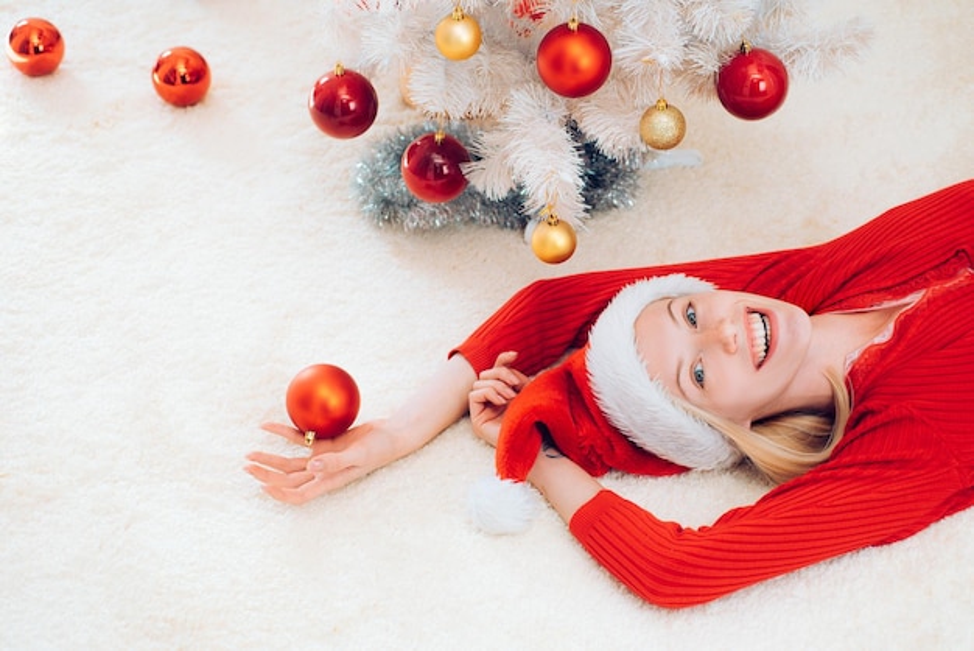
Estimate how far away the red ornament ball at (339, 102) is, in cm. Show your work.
Endpoints: (340, 64), (340, 139)
True size ~ 10.9 cm
Size in pixels = 139 - 64 = 75 px
Focal length ~ 1060 px
Depth = focal length * true size / size in pixels = 1060 * 10.9 / 75 = 154.1 cm
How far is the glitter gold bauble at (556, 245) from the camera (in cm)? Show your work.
Endpoints: (529, 242), (577, 242)
True size ~ 6.8 cm
Size in pixels = 577 - 529 = 48 px
Depth = focal length * true size / size in pixels = 1060 * 6.8 / 48 = 150.2 cm
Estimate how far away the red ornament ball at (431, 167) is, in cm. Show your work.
Endpoints: (435, 132), (435, 204)
True size ~ 10.5 cm
Size in pixels = 204 - 132 = 72 px
Depth = focal length * true size / size in pixels = 1060 * 10.5 / 72 = 154.6 cm
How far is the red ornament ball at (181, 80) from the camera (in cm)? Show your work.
Endpoints: (181, 46), (181, 108)
True size ~ 10.6 cm
Size in pixels = 108 - 46 = 62 px
Depth = focal length * true size / size in pixels = 1060 * 10.6 / 62 = 181.2 cm
